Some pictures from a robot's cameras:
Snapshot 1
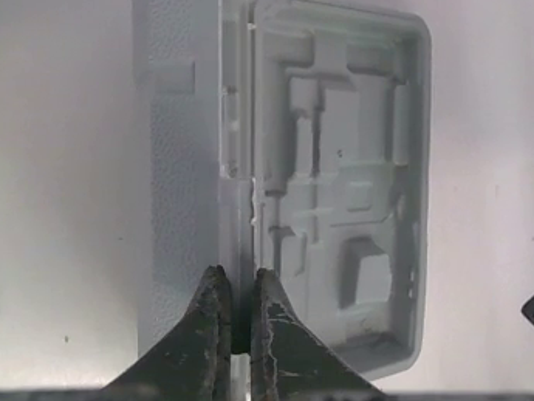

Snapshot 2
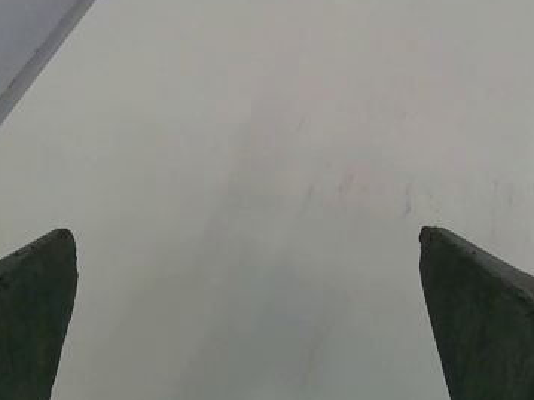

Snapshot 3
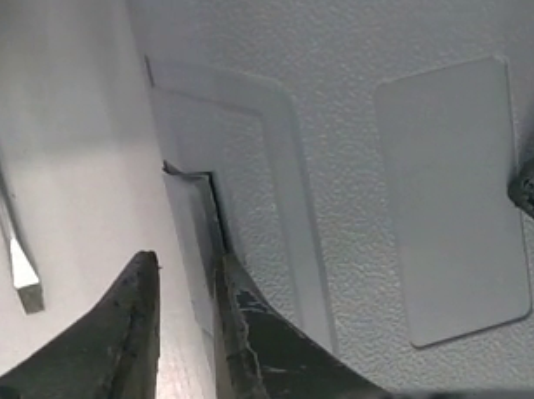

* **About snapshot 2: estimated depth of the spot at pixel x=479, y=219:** 27 cm.
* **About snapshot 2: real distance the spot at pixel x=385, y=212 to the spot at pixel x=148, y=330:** 13 cm.
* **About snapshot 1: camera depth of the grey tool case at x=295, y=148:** 30 cm.
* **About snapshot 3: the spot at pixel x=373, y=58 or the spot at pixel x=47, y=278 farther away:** The spot at pixel x=47, y=278.
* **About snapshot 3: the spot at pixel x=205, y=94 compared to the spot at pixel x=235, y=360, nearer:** The spot at pixel x=235, y=360.
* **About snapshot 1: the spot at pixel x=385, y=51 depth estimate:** 34 cm.
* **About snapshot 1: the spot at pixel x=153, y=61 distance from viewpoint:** 15 cm.
